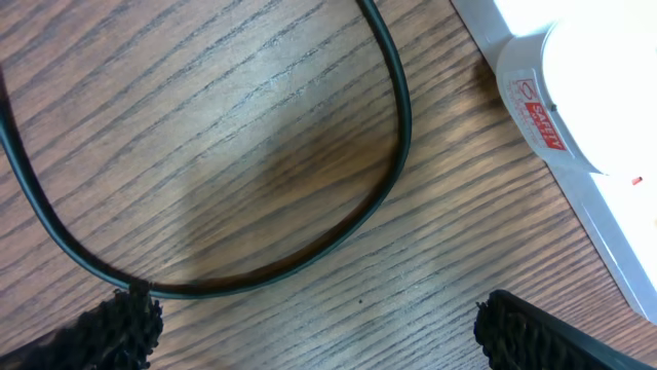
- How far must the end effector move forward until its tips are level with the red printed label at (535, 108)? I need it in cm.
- The red printed label at (535, 108) is 2.6 cm ahead.
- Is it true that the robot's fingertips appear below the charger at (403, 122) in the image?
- Yes.
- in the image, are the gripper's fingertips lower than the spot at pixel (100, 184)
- Yes.
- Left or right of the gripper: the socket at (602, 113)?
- Pretty sure it's right.
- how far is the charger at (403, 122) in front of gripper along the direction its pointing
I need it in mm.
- 60 mm.
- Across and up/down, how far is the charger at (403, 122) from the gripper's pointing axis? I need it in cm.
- The sideways and vertical offset from the gripper's axis to the charger at (403, 122) is 3.1 cm to the right and 3.8 cm up.
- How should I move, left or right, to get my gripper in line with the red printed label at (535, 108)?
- For the red printed label at (535, 108), it's right.
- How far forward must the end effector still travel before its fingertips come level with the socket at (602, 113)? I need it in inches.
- 0.7 in more.
